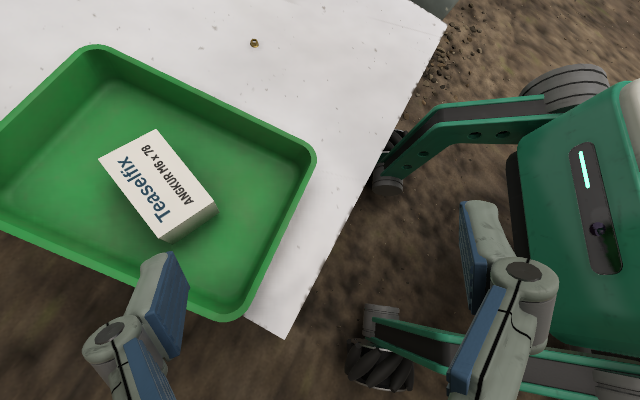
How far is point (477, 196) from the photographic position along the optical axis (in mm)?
659

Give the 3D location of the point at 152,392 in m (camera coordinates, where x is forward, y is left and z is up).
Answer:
(0.063, 0.039, -0.045)

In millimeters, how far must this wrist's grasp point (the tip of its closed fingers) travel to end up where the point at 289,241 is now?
208

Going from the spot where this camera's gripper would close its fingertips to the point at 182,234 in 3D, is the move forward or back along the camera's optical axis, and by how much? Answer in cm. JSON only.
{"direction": "forward", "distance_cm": 16.5}

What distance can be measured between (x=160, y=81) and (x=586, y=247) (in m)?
0.461

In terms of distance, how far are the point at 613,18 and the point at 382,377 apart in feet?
5.104

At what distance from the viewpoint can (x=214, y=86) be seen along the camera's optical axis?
370 millimetres

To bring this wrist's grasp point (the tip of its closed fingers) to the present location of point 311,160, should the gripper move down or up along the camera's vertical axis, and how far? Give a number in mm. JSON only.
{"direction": "up", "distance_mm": 68}

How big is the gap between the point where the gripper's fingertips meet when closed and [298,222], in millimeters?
214

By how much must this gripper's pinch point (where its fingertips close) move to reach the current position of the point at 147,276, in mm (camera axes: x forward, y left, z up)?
(-17, 66, -9)

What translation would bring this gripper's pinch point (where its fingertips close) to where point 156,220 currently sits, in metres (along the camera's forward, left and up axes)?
(0.133, 0.153, 0.002)

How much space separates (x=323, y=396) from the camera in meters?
0.463

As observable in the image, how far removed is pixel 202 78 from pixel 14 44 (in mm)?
216

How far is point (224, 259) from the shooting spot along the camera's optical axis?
12.00 inches

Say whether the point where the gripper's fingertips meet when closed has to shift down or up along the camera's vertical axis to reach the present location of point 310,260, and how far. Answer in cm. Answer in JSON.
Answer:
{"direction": "down", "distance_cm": 5.1}

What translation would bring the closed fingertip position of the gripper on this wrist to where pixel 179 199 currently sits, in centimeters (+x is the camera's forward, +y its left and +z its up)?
(14.4, 13.7, 2.2)

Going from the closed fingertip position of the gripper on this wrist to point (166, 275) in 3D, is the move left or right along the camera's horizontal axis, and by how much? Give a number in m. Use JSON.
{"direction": "left", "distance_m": 0.060}

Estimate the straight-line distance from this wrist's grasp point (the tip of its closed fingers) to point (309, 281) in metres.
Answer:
0.207

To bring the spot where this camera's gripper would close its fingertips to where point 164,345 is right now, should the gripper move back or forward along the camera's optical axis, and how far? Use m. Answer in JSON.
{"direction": "back", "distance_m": 0.031}

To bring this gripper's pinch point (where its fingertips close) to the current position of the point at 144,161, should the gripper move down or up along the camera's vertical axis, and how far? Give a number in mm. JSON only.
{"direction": "up", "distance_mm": 60}
